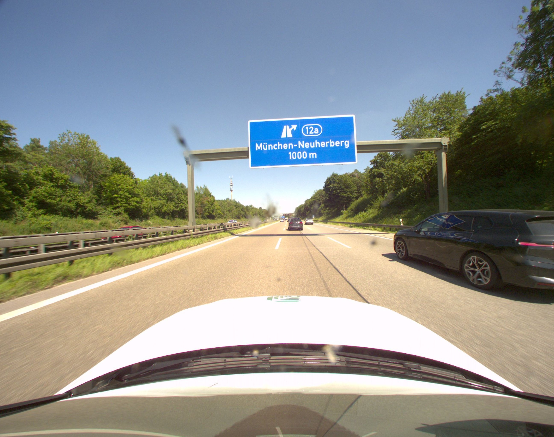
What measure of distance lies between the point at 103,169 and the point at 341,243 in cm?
4180

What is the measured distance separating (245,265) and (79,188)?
1693 inches

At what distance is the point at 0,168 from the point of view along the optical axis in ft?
78.3

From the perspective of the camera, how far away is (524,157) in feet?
59.1

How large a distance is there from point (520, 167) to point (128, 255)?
29936mm

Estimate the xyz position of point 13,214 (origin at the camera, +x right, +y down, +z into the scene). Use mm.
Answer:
(-31006, -359, 24044)

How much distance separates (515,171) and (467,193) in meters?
4.22

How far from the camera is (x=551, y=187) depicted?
46.9ft

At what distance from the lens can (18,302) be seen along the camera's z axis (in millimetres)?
3956

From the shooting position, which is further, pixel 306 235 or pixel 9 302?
pixel 306 235

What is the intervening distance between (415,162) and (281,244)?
67.4 feet

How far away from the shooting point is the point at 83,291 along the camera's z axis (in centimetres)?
452

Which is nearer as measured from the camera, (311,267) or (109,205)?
(311,267)

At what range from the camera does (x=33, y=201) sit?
88.4ft

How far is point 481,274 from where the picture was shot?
4.25m

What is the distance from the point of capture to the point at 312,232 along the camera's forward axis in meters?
22.3

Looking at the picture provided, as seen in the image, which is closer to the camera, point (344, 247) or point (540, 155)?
point (344, 247)

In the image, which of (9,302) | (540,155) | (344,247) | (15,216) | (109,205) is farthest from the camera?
(109,205)

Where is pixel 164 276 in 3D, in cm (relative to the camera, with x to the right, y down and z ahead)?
(-312, 158, 557)

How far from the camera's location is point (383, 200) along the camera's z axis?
39383 mm

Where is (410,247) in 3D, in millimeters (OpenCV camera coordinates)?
(4254, 966, 6778)

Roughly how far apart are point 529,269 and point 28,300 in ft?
29.6

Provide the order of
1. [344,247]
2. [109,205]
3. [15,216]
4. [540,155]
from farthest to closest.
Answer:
[109,205] > [15,216] > [540,155] > [344,247]
